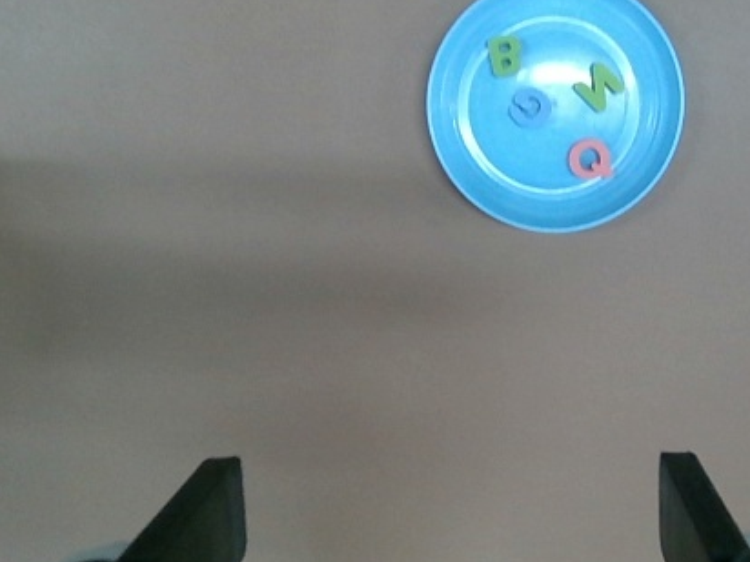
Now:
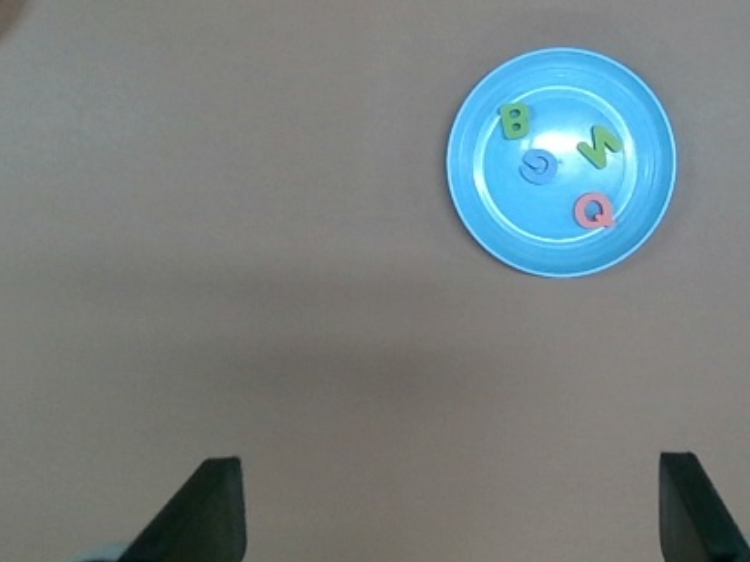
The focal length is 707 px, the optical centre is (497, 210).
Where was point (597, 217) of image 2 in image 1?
[594, 166]
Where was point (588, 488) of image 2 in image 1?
[574, 453]
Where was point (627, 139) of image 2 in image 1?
[629, 79]
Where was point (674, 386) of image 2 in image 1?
[670, 350]
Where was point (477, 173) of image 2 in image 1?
[462, 114]
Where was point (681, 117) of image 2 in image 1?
[693, 55]
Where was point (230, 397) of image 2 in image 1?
[193, 350]
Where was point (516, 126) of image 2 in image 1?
[505, 62]
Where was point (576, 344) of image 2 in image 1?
[565, 303]
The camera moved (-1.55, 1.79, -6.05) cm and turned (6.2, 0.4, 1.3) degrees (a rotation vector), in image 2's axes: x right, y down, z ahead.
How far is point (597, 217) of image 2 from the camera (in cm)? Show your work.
Match in image 1: (594, 166)
Lens distortion: small
Without the rotation = (594, 166) rotated by (-6.2, -0.4, -1.3) degrees = (589, 240)
Disparity in y = 240 - 217 = 23 px
Pixels from centre = 240 - 210 = 30 px
Depth = (focal length * move down - pixels from centre * move ahead) / disparity = (707 * 1.79 - 30 * (-6.05)) / 23 = (1265.53 - (-181.5)) / 23 = 1447.03 / 23 = 62.9 cm
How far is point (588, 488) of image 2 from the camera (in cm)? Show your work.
Match in image 1: (574, 453)
Lens distortion: small
Without the rotation = (574, 453) rotated by (-6.2, -0.4, -1.3) degrees = (579, 540)
Disparity in y = 540 - 488 = 52 px
Pixels from centre = 540 - 210 = 330 px
Depth = (focal length * move down - pixels from centre * move ahead) / disparity = (707 * 1.79 - 330 * (-6.05)) / 52 = (1265.53 - (-1996.5)) / 52 = 3262.03 / 52 = 62.7 cm
